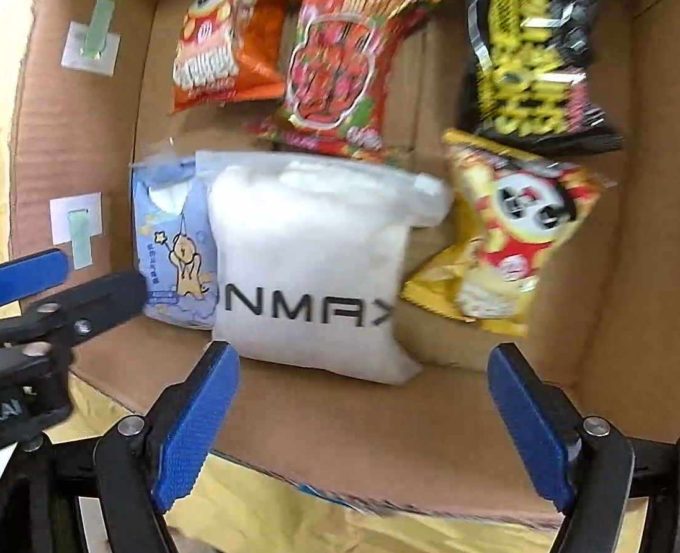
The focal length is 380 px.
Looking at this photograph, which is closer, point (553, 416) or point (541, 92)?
point (553, 416)

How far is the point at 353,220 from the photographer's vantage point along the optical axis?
0.464 ft

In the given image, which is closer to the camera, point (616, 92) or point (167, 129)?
point (616, 92)

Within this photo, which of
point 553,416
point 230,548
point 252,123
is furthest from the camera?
point 230,548

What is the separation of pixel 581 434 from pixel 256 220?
0.130m

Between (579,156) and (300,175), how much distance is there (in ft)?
0.382

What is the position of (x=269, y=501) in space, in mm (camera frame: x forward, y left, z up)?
(241, 52, -164)

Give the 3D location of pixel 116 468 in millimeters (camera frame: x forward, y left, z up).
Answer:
(62, 46, -40)

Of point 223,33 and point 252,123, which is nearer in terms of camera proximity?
point 223,33

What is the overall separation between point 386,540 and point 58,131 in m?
0.319

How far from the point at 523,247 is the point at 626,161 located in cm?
6.9

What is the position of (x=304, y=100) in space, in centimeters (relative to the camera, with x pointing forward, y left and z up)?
(13.4, 1.4, 6.7)

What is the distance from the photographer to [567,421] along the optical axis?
0.234 ft

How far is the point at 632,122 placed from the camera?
12.0 cm

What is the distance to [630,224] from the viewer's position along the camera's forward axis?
5.09 inches

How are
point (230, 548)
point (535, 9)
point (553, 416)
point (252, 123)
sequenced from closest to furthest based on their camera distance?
point (553, 416), point (535, 9), point (252, 123), point (230, 548)

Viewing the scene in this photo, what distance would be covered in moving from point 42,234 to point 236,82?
136mm

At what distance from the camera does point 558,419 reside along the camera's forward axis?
7.3cm

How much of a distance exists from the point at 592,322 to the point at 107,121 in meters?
0.277

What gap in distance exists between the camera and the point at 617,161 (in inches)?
5.02

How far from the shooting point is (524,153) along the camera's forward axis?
121mm

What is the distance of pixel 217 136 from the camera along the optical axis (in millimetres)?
181

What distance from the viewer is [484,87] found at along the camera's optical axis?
11.9cm
